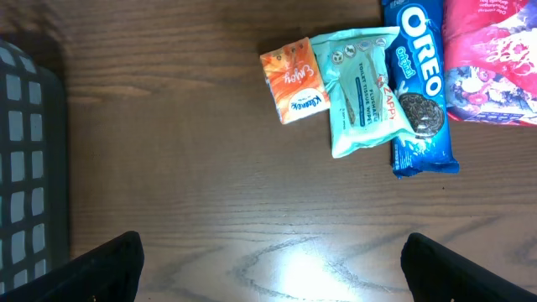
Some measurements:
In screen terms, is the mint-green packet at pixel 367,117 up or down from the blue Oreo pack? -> down
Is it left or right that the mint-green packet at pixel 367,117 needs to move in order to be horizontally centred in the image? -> left
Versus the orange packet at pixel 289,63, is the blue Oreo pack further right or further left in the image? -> right
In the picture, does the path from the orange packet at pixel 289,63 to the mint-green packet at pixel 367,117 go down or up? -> down
